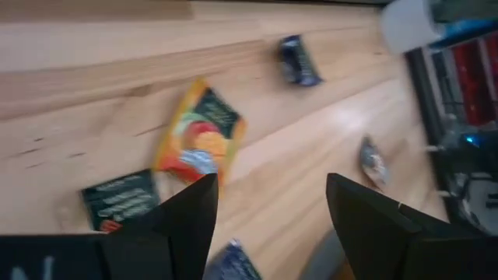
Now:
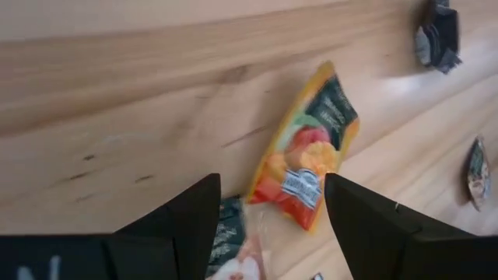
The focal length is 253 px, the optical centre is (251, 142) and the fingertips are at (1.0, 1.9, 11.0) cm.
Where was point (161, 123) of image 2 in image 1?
[89, 120]
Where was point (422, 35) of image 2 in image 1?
[284, 64]
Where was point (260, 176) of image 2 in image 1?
[163, 153]
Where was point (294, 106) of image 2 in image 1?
[183, 108]
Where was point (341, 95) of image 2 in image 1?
[220, 101]
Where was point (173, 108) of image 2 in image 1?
[97, 111]
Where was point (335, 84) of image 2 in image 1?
[211, 93]
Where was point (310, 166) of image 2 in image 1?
[204, 148]
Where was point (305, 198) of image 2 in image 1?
[203, 168]
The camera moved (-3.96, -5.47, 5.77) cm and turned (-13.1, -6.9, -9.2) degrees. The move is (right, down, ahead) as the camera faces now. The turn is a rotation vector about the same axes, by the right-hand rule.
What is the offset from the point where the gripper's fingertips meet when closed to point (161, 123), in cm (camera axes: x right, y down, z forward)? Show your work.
In image 1: (89, 120)
Lens distortion: small
Corrected for the turn = (89, 120) rotated by (13.1, 6.9, 9.2) degrees = (131, 40)
Disparity in y = 40 - 123 = -83 px
Pixels from centre = 40 - 142 = -102 px
Depth = (focal length * move down - pixels from centre * move ahead) / disparity = (253 * (-5.47) - (-102) * 5.77) / (-83) = (-1383.91 - (-588.54)) / (-83) = -795.37 / (-83) = 9.6 cm
Right of the camera = (x - centre x) * depth / focal length = (161 - 251) * 9.6 / 253 = -3.4 cm
Down from the camera = (y - centre y) * depth / focal length = (123 - 142) * 9.6 / 253 = -0.7 cm
Offset = (right, down, depth) - fingertips = (-3.4, -0.7, 9.6) - (1.0, 1.9, 11.0) = (-4.4, -2.6, -1.4) cm
Would closing now pinch that exact spot? no
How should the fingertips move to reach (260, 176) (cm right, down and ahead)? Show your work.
In image 1: (163, 153)
Lens distortion: small
Corrected for the turn = (163, 153) rotated by (13.1, 6.9, 9.2) degrees = (198, 84)
Disparity in y = 84 - 176 = -92 px
Pixels from centre = 84 - 142 = -58 px
Depth = (focal length * move down - pixels from centre * move ahead) / disparity = (253 * (-5.47) - (-58) * 5.77) / (-92) = (-1383.91 - (-334.66)) / (-92) = -1049.25 / (-92) = 11.4 cm
Right of the camera = (x - centre x) * depth / focal length = (260 - 251) * 11.4 / 253 = 0.4 cm
Down from the camera = (y - centre y) * depth / focal length = (176 - 142) * 11.4 / 253 = 1.5 cm
Offset = (right, down, depth) - fingertips = (0.4, 1.5, 11.4) - (1.0, 1.9, 11.0) = (-0.6, -0.4, 0.4) cm
Would closing now pinch that exact spot? yes
